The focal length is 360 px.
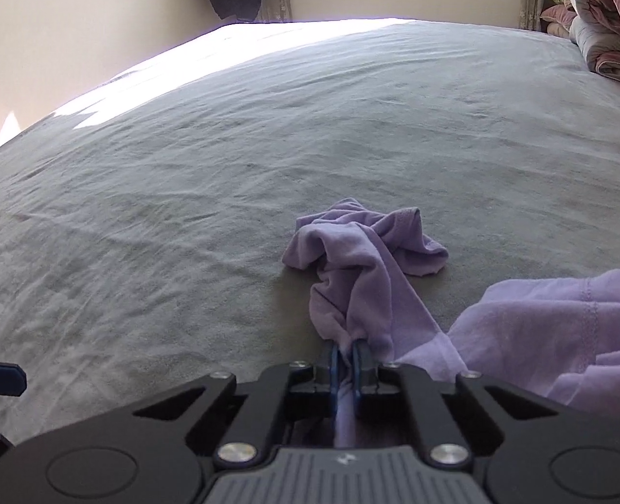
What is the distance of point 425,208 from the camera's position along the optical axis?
0.241 meters

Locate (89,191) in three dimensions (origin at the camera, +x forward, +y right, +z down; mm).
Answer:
(357, -255, -70)

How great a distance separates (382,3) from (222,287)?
2.479 meters

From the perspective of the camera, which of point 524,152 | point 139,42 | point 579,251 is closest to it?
point 579,251

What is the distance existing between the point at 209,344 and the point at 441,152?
0.814 feet

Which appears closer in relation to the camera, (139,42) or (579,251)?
(579,251)

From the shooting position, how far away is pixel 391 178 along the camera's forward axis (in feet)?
0.908

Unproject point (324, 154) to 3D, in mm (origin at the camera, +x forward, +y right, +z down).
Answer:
(319, 12, -88)

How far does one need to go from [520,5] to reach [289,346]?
231.8 cm

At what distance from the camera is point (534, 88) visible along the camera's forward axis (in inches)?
17.05

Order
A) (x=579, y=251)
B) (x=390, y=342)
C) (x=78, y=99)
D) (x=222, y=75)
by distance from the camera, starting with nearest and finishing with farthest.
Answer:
(x=390, y=342)
(x=579, y=251)
(x=222, y=75)
(x=78, y=99)

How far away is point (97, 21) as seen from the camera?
1411mm

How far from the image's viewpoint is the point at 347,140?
13.25 inches

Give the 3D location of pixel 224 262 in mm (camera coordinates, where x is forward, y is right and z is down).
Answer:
(227, -55, 6)

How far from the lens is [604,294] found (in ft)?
0.302

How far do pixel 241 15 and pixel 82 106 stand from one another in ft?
5.351

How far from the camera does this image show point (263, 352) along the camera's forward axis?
0.173 m

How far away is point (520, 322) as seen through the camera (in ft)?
0.340

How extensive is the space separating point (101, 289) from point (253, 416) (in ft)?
0.684

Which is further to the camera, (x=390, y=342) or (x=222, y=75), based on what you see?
(x=222, y=75)

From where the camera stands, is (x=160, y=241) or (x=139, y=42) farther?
(x=139, y=42)

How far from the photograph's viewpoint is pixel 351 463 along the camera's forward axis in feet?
0.169
